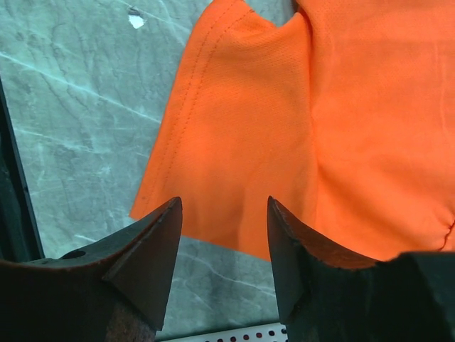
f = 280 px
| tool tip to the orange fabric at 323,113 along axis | 6.3 cm |
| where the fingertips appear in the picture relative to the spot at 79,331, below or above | above |
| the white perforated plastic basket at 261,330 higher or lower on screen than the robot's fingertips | lower |
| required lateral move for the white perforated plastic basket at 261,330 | right |
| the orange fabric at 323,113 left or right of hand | right |
